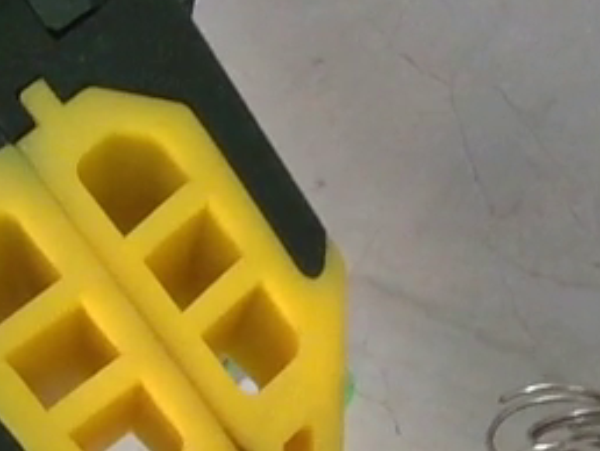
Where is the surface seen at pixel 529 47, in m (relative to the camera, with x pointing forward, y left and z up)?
(0.357, -0.082, 0.063)

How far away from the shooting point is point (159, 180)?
0.362 feet

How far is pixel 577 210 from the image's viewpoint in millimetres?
314

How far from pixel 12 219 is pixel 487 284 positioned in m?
0.227

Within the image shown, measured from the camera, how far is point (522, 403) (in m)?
0.272

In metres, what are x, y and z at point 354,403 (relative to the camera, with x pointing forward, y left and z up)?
(0.292, -0.017, -0.057)

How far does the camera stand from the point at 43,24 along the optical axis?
104 millimetres

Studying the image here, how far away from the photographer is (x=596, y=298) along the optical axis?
295mm

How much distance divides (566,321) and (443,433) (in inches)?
2.04

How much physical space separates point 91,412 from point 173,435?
0.011 metres

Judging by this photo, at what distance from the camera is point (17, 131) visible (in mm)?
100

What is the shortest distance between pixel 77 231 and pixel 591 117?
266 millimetres

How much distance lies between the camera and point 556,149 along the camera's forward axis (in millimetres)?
329

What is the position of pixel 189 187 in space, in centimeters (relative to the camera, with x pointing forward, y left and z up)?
(10.7, 1.3, 0.4)

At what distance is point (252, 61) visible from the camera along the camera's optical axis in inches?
15.26

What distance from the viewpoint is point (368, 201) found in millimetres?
335
